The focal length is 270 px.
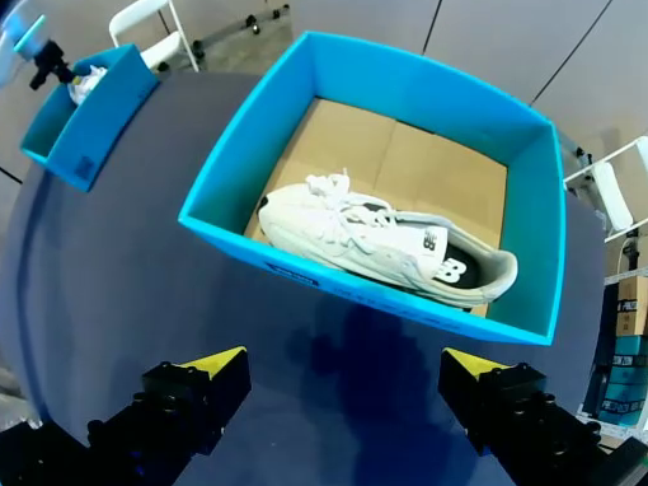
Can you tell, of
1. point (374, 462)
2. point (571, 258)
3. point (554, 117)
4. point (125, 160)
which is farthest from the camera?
point (554, 117)

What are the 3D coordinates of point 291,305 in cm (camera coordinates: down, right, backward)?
(7.9, -4.2, -33.1)

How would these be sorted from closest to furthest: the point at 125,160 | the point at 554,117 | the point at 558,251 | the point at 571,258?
the point at 558,251 < the point at 571,258 < the point at 125,160 < the point at 554,117

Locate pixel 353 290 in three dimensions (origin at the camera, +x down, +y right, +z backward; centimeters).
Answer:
(4.0, 2.5, -22.2)

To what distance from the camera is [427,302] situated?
0.625 feet

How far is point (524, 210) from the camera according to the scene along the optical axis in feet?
0.962

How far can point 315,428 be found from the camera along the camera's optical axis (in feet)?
0.942

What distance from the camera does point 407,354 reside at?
0.309 metres

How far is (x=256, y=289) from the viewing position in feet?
1.107

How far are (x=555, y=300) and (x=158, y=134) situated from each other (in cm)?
65.9

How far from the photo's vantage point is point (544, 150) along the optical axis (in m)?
0.259

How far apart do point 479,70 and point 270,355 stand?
5.990 feet

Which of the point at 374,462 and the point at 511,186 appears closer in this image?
the point at 374,462

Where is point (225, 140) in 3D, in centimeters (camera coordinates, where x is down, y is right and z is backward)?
(-10.0, -9.8, -23.7)

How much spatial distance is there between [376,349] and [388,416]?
96mm

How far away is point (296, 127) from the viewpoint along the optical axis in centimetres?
39.5

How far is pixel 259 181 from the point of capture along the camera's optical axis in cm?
35.0

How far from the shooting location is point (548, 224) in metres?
0.232

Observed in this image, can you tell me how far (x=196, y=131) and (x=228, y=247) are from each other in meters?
0.290

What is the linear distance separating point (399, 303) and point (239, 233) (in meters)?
0.231

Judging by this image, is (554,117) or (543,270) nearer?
(543,270)

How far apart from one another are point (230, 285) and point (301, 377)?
15.1 cm

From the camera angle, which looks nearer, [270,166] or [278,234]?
[278,234]
